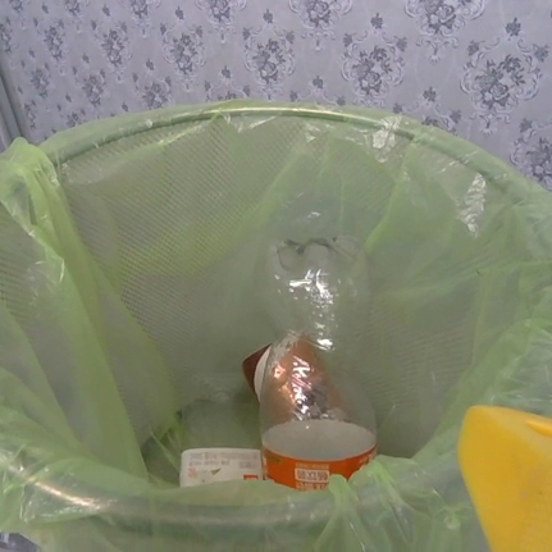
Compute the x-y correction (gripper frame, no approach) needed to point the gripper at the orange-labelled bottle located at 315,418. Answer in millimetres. right by 73 / down by 187
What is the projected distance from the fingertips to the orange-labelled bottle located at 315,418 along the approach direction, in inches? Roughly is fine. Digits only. 8
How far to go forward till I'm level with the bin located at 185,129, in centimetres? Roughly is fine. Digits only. 25
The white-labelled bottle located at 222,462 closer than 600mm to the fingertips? Yes.
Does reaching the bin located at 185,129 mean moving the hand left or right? left
